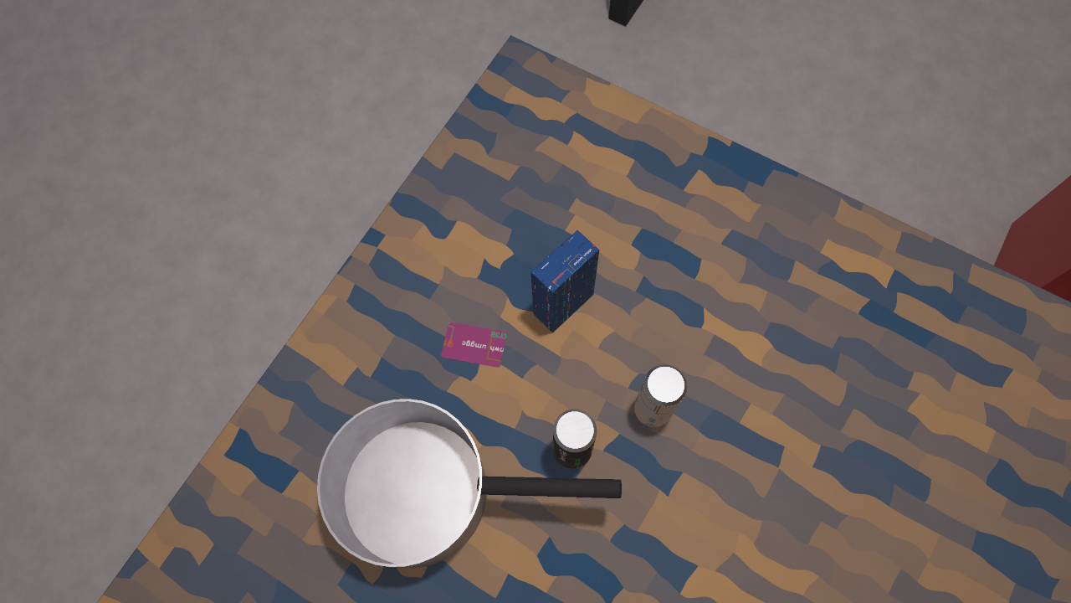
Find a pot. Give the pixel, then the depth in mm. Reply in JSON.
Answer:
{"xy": [417, 485], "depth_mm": 1068}

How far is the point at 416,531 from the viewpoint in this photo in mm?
1047

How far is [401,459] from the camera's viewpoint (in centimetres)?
108.0

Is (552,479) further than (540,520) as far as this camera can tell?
No

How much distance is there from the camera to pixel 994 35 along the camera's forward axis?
2219mm

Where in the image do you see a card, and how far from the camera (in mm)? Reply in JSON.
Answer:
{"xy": [474, 344], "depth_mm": 1139}

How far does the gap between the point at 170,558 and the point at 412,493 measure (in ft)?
1.07

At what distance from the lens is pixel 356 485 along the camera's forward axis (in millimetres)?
1069

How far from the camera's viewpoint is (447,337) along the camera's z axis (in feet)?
3.75

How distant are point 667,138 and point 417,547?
2.344 ft

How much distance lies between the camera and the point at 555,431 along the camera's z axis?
959 millimetres

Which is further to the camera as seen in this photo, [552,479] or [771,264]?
[771,264]

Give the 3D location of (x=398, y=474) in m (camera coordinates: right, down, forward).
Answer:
(-0.185, 0.233, 1.073)

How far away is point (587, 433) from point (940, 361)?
53.5 cm

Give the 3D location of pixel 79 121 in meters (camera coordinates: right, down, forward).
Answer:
(-1.251, -0.495, 2.183)

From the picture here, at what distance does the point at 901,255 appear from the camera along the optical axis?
3.852ft

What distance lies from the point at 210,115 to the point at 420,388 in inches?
56.43

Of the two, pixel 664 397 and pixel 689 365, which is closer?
pixel 664 397

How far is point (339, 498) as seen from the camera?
1.04 m
